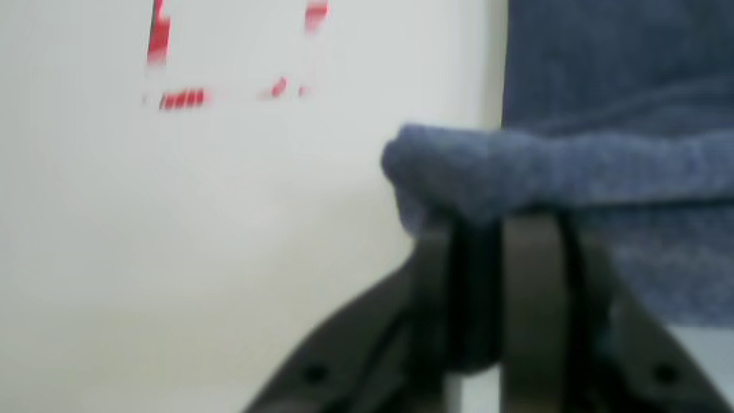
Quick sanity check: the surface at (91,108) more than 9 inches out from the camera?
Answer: Yes
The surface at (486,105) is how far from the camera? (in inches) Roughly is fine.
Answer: The surface at (486,105) sits 11 inches from the camera.
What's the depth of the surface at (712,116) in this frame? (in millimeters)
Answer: Looking through the camera, the surface at (712,116) is about 218 millimeters away.
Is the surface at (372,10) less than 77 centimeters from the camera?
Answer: Yes
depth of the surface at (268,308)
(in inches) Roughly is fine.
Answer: The surface at (268,308) appears at a camera distance of 11 inches.
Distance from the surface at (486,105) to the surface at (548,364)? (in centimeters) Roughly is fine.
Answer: As the crow flies, the surface at (548,364) to the surface at (486,105) is 20 centimeters.
